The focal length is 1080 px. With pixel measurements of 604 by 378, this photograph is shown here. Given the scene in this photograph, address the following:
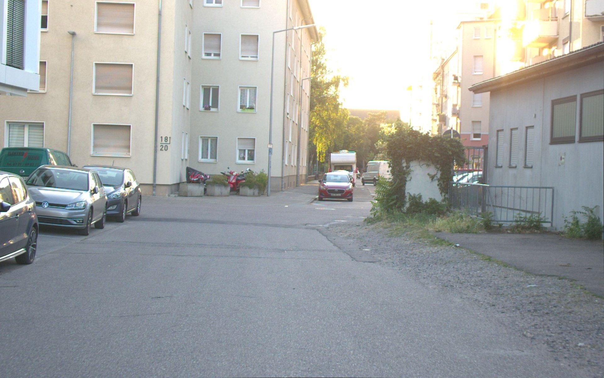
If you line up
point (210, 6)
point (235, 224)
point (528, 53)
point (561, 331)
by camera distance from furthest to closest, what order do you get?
1. point (528, 53)
2. point (210, 6)
3. point (235, 224)
4. point (561, 331)

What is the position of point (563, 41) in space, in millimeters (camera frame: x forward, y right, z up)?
(63280, 15482, 8372)

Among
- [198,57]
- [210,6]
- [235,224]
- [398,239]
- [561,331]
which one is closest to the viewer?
[561,331]

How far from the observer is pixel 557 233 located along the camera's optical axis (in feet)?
78.7

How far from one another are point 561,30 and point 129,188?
39.0 meters

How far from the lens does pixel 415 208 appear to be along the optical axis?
3130 cm

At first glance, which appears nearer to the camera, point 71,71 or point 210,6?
point 71,71

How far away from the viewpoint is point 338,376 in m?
8.10

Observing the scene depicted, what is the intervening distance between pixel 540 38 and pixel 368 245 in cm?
4432

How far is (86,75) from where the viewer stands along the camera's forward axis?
4882 centimetres

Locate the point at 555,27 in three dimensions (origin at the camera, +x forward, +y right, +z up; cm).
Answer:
(6194, 1469, 899)

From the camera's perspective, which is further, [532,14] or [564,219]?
[532,14]

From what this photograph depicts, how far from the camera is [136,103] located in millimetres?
48888

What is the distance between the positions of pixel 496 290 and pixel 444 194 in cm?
1729

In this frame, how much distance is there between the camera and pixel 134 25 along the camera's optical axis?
49.1 metres

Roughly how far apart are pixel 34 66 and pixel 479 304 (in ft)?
68.5

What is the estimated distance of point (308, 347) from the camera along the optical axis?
9444 mm

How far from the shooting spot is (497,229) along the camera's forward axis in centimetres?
2429

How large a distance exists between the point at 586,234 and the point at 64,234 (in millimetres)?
11090

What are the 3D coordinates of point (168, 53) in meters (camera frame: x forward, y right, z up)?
(48.85, -5.96, 5.93)

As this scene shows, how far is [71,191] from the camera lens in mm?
23852

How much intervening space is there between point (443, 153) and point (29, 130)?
24615mm

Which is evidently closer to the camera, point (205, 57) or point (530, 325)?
point (530, 325)
